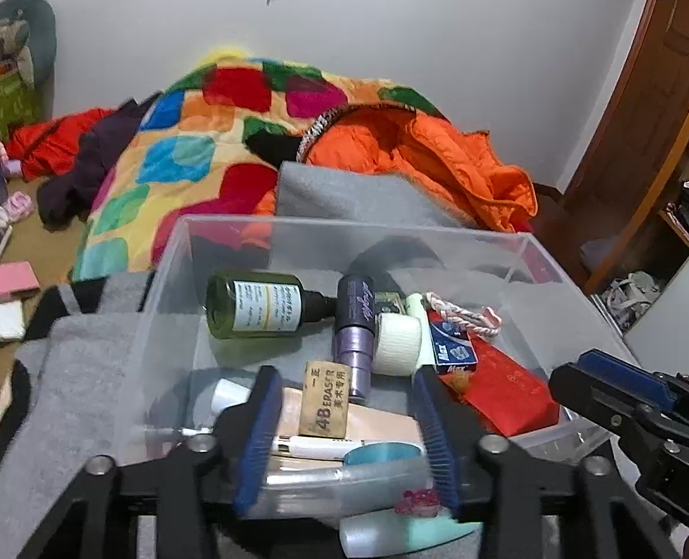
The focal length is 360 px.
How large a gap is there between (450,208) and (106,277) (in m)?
0.413

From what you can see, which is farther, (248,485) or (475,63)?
(475,63)

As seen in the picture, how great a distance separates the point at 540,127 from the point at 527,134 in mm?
106

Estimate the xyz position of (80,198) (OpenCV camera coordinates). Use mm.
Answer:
(-564, -175, 603)

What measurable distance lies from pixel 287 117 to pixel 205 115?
17.5 centimetres

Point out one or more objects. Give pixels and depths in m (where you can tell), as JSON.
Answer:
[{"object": "clear plastic box", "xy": [348, 229]}, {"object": "eraser", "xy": [325, 400], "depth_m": 0.178}]

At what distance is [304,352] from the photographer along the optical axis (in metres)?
0.232

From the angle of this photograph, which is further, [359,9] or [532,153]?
[532,153]

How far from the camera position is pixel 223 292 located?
7.63 inches

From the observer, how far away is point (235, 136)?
1.990 ft

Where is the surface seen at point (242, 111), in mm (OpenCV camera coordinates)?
(-208, -339, 653)

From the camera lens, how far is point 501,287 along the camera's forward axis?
0.289 meters

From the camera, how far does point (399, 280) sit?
26.3 centimetres

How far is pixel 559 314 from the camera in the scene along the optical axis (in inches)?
8.84

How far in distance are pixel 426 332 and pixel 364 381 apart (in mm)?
62

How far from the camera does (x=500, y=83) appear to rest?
1.614 metres

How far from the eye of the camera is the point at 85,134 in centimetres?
66.6

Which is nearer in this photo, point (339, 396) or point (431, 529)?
point (431, 529)
